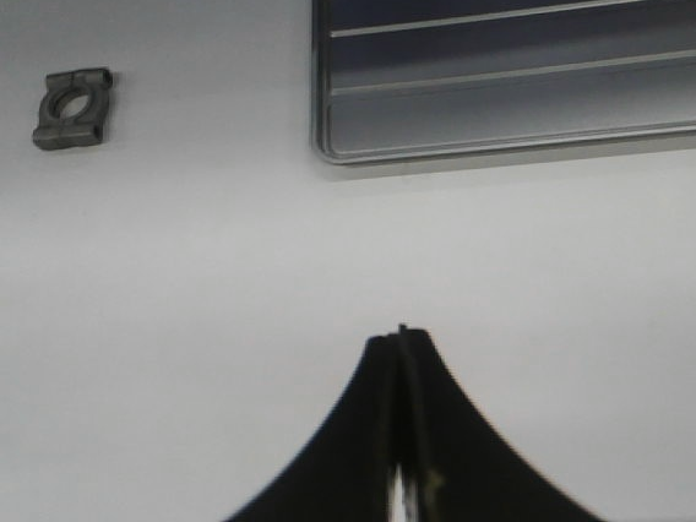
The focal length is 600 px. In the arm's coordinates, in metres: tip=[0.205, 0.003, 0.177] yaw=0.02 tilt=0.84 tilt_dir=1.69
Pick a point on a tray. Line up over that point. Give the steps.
Tray: pixel (567, 41)
Going straight down, the gripper lands at: (447, 463)
Gap right in the image ≈ 0.084 m
Gap up in the image ≈ 0.225 m
Image right, in the arm's axes = (cos(yaw), sin(yaw)) = (cos(0.02), sin(0.02)) = (1.000, 0.020)
Image up, in the arm's axes = (-sin(yaw), cos(yaw)) = (-0.020, 1.000)
Move = gap right × image right + gap up × image up = 0.084 × (1.000, 0.020) + 0.225 × (-0.020, 1.000) = (0.080, 0.227) m
Goal = tip + move = (0.205, 0.003) + (0.080, 0.227) = (0.285, 0.230) m
Length of the move = √(0.080² + 0.227²) = 0.241 m
Lined up already (within 0.02 m)? 0.241 ≥ 0.02, so no
